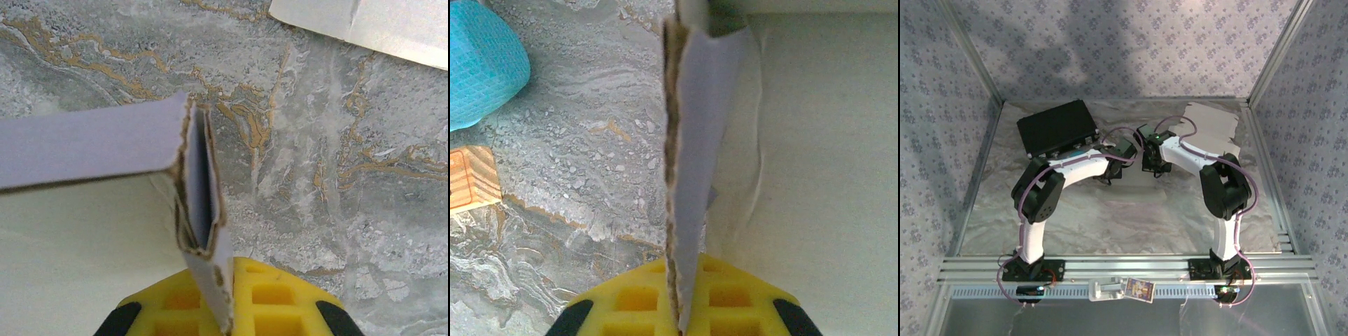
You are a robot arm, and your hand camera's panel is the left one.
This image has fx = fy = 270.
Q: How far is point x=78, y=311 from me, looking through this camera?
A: Approx. 13.2 centimetres
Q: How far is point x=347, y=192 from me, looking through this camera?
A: Approx. 13.6 centimetres
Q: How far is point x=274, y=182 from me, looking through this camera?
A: Approx. 13.3 centimetres
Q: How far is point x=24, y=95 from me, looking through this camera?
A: Approx. 12.1 centimetres
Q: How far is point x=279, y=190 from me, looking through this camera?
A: Approx. 13.4 centimetres
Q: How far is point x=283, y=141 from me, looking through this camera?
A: Approx. 13.0 centimetres
